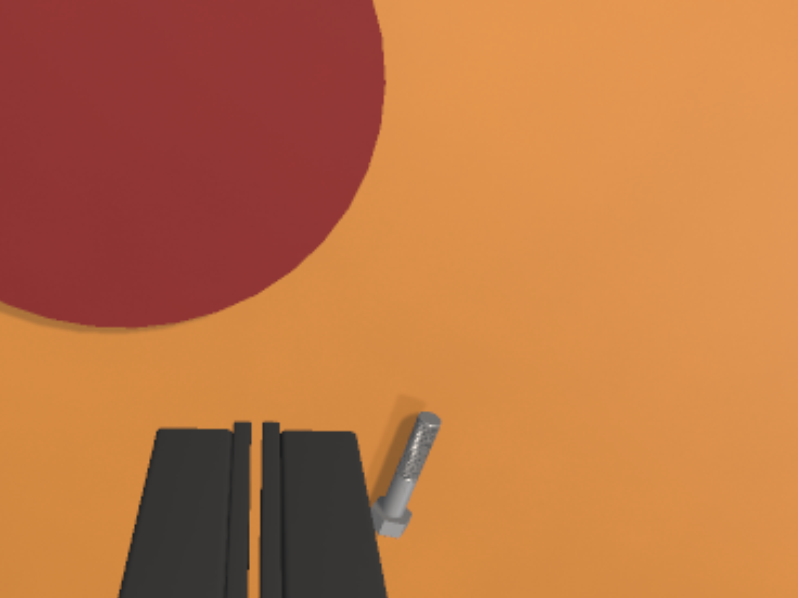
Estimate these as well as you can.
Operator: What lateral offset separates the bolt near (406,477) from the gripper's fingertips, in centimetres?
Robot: 2.9 cm to the right to line up with the bolt near (406,477).
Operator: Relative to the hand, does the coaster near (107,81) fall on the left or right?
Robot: Left, no doubt.
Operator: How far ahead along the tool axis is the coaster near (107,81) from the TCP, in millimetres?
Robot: Around 97 mm to go.
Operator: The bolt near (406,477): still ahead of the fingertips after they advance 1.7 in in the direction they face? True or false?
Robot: True
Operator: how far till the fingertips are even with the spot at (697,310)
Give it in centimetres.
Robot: The spot at (697,310): 10.3 cm.
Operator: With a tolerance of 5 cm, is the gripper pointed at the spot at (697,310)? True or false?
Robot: False
